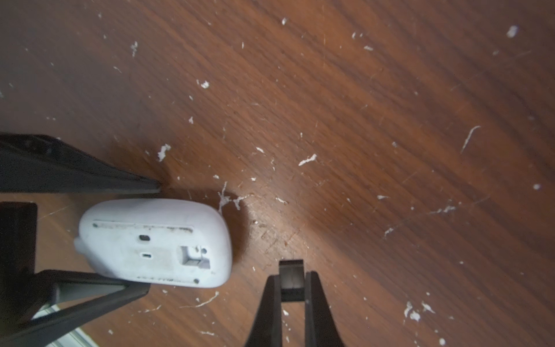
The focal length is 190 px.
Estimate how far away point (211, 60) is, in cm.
12.8
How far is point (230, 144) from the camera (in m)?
0.134
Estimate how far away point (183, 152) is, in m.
0.142
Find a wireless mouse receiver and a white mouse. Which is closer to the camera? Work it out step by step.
Wireless mouse receiver: pixel (290, 270), depth: about 8.6 cm
White mouse: pixel (152, 243), depth: about 12.6 cm
Compare the depths: 8.6 < 12.6
Closer to the camera: wireless mouse receiver
